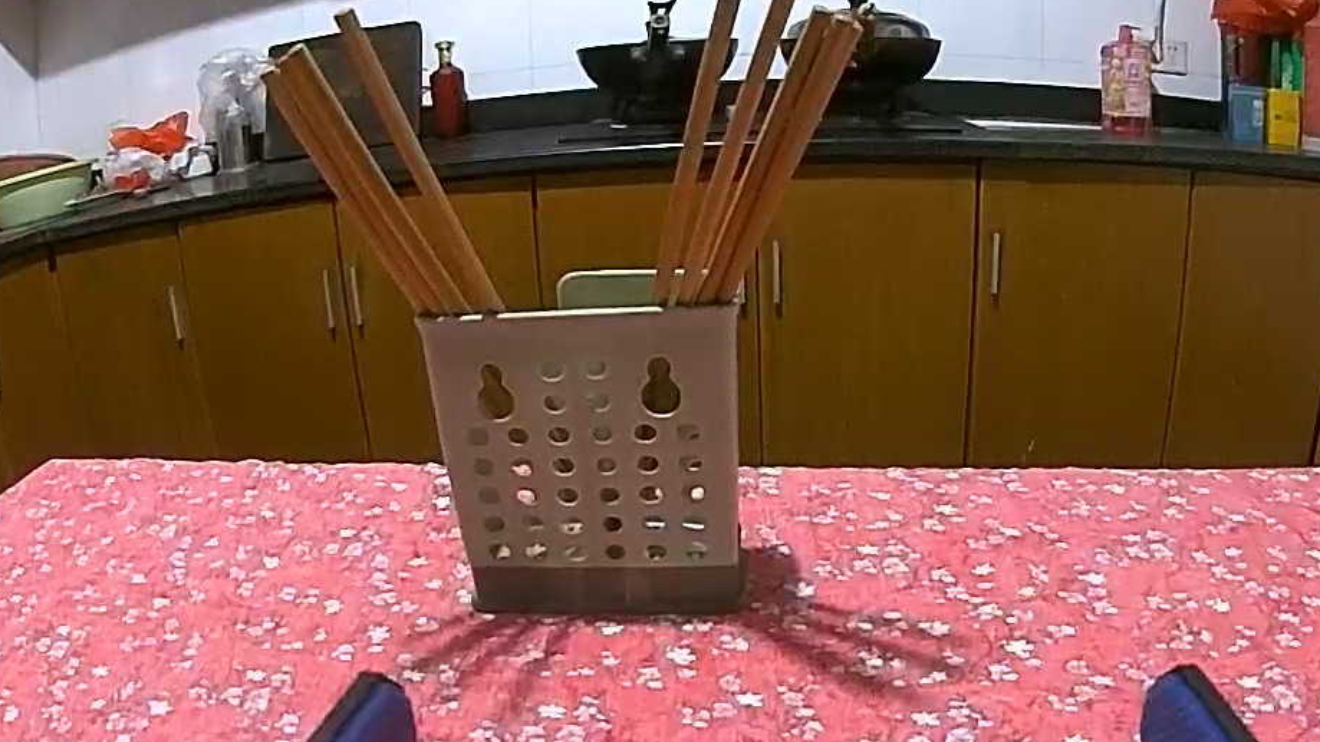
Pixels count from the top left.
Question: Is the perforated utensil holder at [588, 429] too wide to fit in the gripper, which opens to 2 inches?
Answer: yes

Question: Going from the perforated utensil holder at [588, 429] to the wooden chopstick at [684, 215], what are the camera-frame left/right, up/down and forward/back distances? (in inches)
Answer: right by 1.8 inches, up by 3.0 inches and back by 1.9 inches

